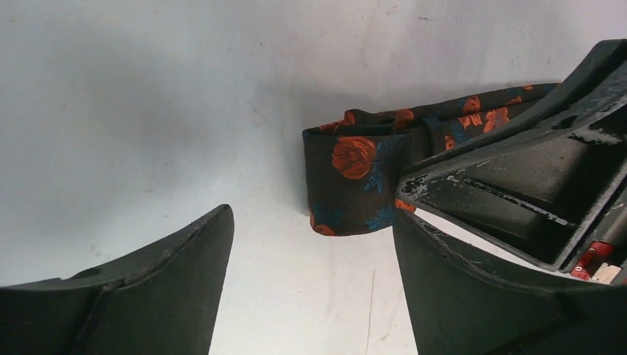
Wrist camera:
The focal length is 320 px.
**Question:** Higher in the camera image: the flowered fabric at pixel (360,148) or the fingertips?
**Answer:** The flowered fabric at pixel (360,148).

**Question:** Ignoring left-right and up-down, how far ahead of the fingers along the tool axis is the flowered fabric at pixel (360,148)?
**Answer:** 0.032 m.

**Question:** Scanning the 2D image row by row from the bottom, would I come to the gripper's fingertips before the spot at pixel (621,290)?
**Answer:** No.

